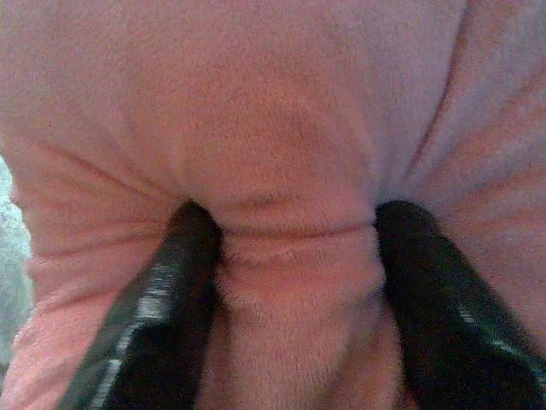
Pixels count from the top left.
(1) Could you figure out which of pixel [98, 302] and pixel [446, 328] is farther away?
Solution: Of the two, pixel [98, 302] and pixel [446, 328], the farther is pixel [98, 302].
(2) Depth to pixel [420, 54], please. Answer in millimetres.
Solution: Measured from the camera, pixel [420, 54] is 68 mm away.
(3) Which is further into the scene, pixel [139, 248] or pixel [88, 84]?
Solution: When pixel [139, 248] and pixel [88, 84] are compared by camera distance, the farther is pixel [139, 248].
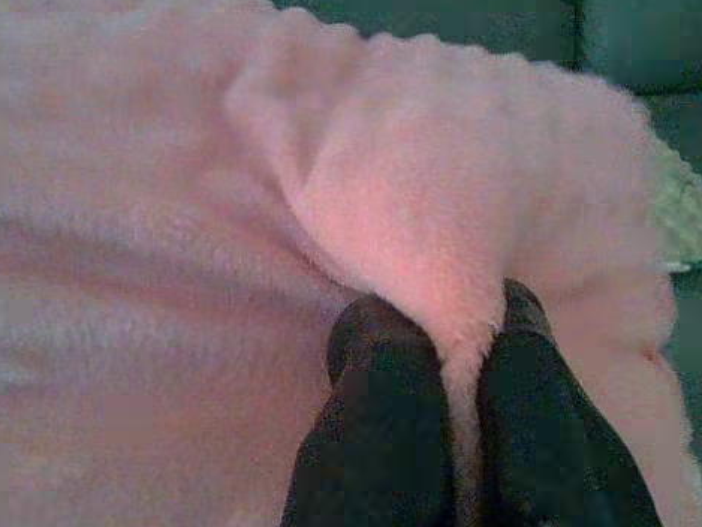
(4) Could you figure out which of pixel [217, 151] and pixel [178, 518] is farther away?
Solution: Of the two, pixel [217, 151] and pixel [178, 518], the farther is pixel [217, 151].
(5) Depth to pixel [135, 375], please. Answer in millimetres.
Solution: Measured from the camera, pixel [135, 375] is 90 mm away.
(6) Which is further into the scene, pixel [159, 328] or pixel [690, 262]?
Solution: When pixel [159, 328] and pixel [690, 262] are compared by camera distance, the farther is pixel [690, 262].
